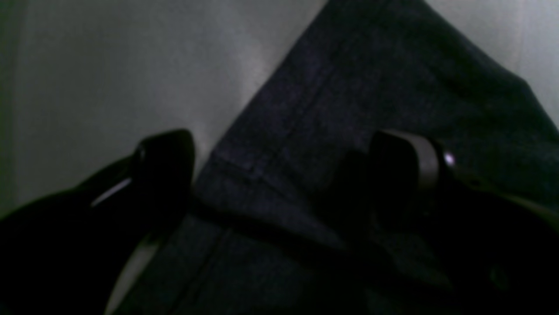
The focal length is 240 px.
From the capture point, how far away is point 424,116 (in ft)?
0.466

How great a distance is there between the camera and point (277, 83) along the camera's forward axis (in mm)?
129

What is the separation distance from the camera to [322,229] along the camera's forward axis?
0.124m

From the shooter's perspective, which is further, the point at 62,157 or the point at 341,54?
the point at 341,54

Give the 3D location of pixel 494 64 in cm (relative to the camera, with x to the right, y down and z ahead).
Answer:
(12.7, -5.8, 14.1)

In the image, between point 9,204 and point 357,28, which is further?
point 357,28

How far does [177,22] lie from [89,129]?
0.070m

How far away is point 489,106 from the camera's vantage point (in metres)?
0.146

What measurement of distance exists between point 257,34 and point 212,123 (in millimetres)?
56

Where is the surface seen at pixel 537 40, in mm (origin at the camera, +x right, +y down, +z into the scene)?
(183, -86, 166)

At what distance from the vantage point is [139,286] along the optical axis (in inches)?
4.24

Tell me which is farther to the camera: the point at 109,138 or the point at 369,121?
the point at 369,121

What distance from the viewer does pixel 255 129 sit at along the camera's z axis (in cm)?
12.3

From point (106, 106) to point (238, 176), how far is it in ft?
0.237

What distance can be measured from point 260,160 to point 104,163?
0.074m

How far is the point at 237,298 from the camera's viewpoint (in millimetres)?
114

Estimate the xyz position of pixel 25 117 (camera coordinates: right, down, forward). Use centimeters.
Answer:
(-12.1, -2.0, 10.8)

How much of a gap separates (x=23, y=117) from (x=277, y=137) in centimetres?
11.9

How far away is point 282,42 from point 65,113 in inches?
4.49

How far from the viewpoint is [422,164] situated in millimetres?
68

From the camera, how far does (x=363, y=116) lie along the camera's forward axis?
135 mm
